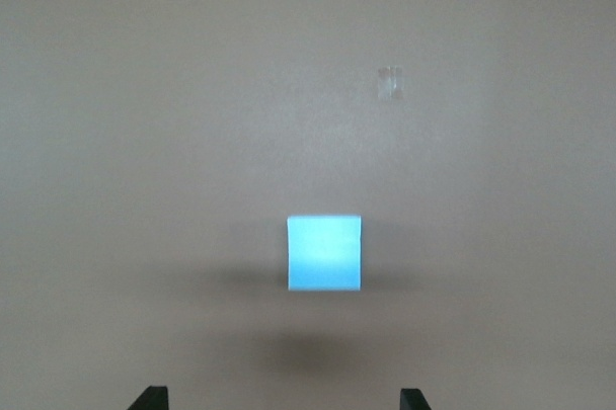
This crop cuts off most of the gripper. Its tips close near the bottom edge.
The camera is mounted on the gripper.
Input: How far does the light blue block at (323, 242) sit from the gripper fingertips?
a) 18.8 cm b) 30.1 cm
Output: a
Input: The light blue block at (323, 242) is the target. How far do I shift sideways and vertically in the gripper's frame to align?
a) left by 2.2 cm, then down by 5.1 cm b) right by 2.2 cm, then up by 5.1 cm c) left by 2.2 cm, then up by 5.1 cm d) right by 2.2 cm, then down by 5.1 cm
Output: b
